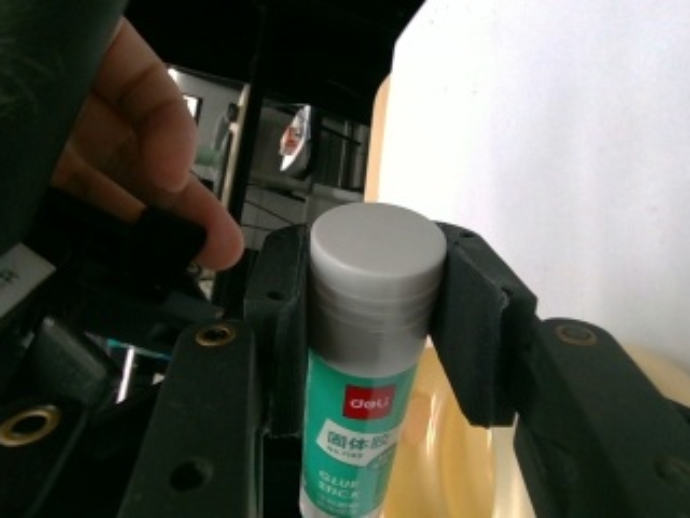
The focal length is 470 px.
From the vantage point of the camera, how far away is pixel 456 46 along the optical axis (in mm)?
410

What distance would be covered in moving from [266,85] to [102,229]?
1.141 m

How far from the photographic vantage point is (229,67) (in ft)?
3.772

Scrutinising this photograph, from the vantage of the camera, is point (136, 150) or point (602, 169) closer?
point (136, 150)

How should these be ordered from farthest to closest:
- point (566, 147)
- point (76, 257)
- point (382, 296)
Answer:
point (566, 147), point (76, 257), point (382, 296)

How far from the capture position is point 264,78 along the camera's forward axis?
3.853 ft

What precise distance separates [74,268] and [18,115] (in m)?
0.047

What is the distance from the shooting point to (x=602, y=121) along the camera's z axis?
24.4 cm

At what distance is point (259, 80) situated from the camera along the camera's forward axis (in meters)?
1.170

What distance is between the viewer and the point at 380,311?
91 millimetres

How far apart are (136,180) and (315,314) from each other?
3.45 inches

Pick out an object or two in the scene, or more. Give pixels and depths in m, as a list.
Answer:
- glue stick (369,357): 0.097 m

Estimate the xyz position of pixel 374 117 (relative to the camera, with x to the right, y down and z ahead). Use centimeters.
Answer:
(3.9, -19.0, 62.8)

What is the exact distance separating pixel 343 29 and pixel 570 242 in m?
1.191

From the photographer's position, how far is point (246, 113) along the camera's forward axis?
46.38 inches

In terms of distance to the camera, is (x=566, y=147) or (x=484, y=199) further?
(x=484, y=199)

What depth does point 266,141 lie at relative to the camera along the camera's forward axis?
1850mm

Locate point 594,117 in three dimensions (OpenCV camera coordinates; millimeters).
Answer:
(133, -75, 250)
